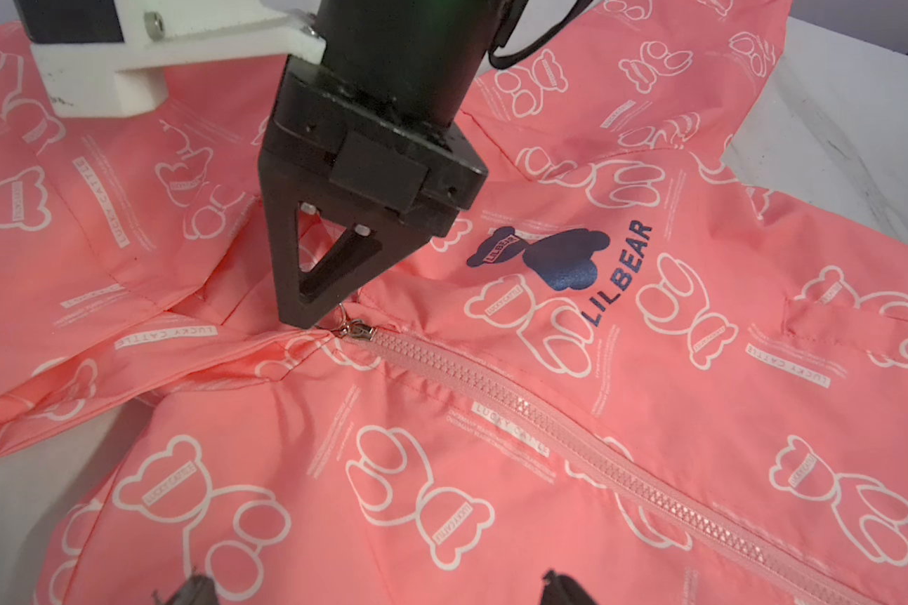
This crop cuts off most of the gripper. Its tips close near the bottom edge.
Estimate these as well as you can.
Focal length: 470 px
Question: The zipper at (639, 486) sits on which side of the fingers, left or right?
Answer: Right

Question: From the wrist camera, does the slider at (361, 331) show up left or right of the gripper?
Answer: Left

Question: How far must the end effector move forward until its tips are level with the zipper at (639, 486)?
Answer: 4 inches

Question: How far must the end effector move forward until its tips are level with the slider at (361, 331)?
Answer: 5 inches

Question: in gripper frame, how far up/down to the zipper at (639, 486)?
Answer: 3 inches down

